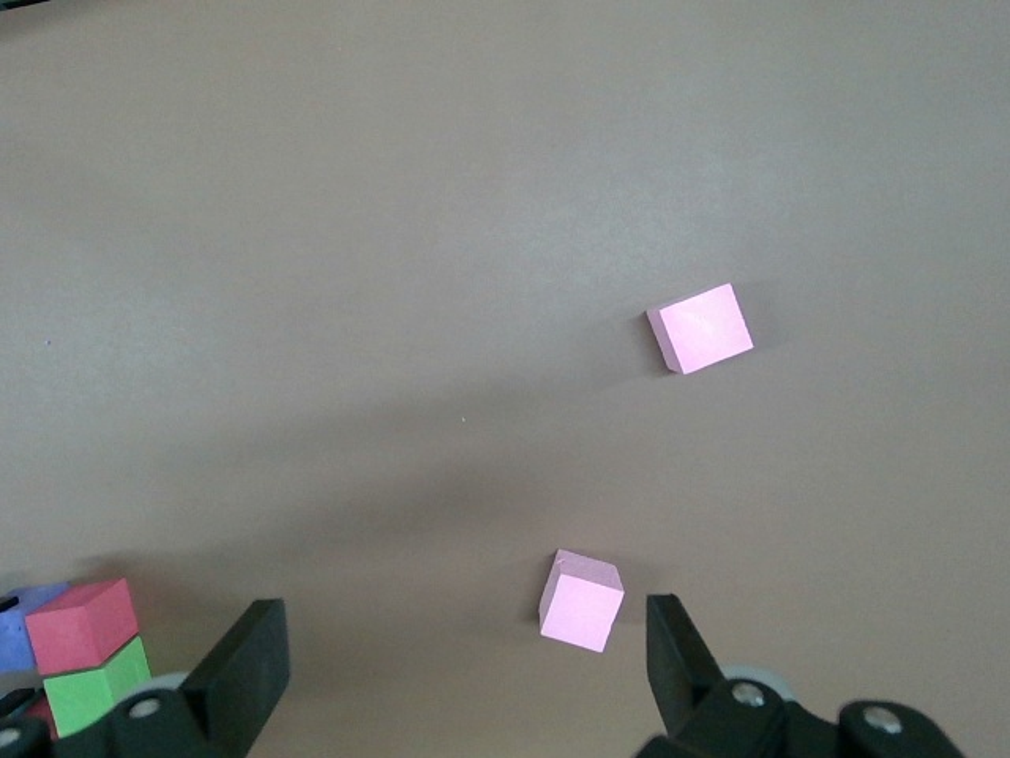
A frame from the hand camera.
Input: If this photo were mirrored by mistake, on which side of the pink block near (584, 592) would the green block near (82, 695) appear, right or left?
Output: Right.
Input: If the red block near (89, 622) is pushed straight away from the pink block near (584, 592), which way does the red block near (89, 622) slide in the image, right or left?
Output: Left.
